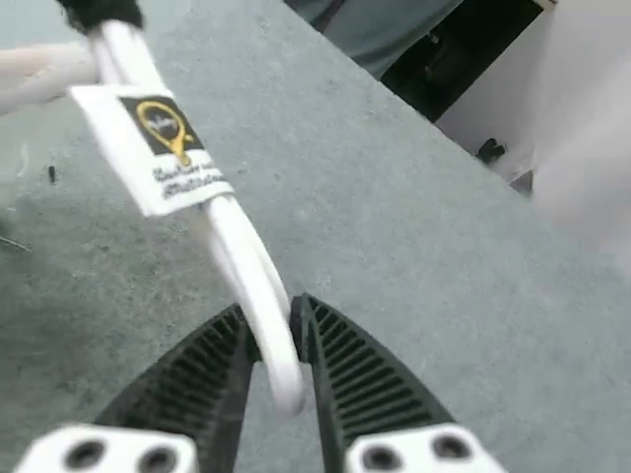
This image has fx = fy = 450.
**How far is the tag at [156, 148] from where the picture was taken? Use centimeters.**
10.8

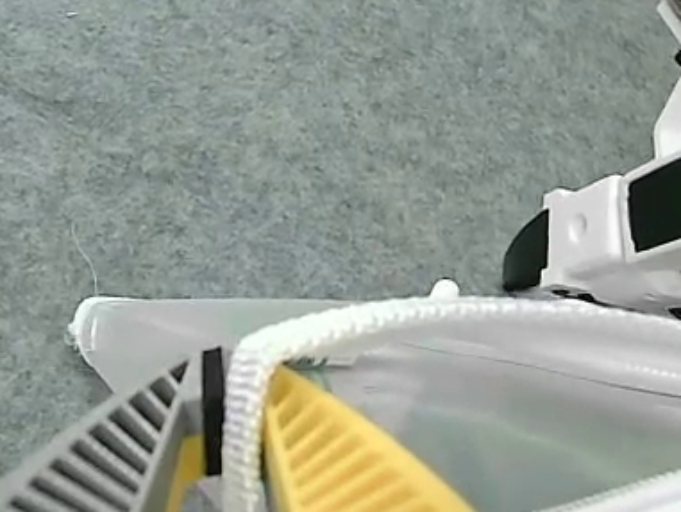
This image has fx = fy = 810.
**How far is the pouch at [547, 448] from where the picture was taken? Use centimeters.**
17.6

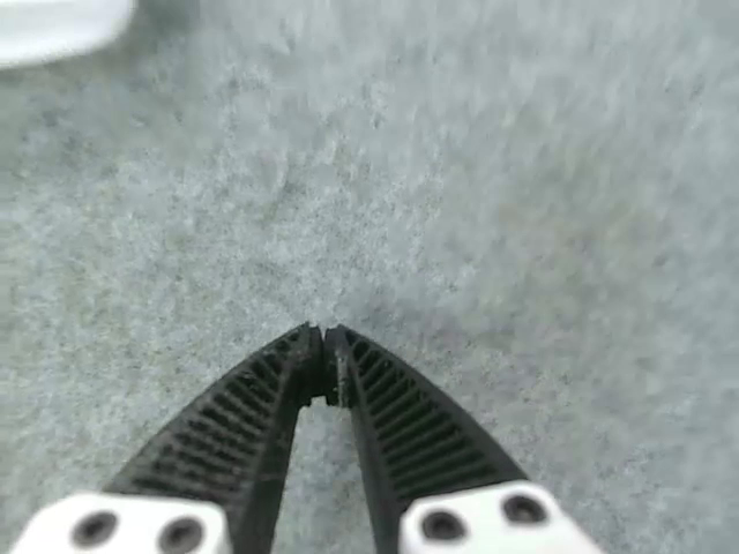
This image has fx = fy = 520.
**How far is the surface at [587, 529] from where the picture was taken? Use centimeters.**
15.5

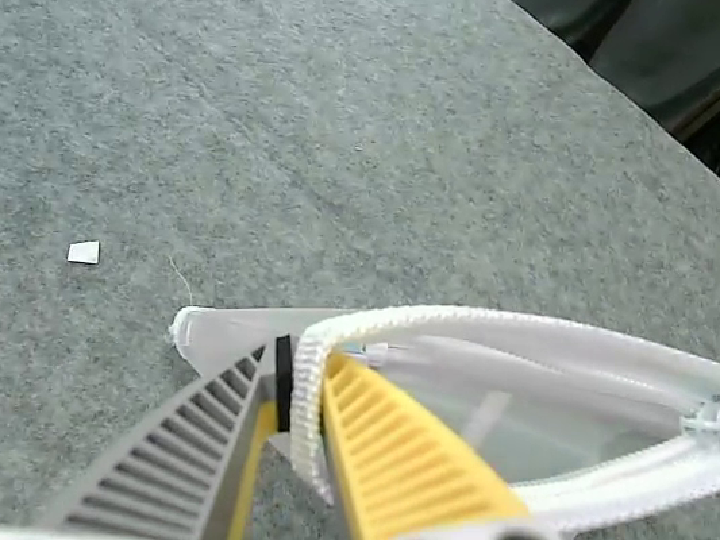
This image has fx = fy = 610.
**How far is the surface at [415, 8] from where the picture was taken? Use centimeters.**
46.4

